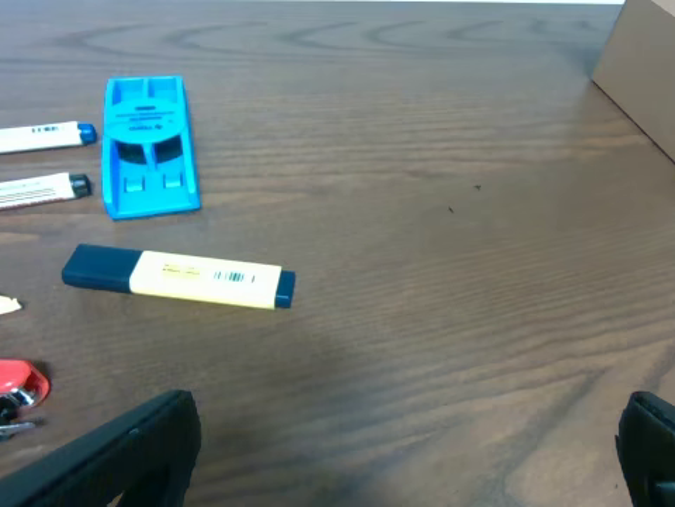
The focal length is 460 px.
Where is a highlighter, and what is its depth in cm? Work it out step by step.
Location: (103, 268)
Edge pixels: (66, 264), (292, 289)
Size in the image = √((292 - 66)² + (289 - 264)²) = 227 px
Real size ≈ 11.5 cm
Depth = focal length × real size / size in the image = 460 × 11.5 / 227 = 23.3 cm
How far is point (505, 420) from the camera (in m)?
0.233
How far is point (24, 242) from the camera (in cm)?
25.7
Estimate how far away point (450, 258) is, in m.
0.302
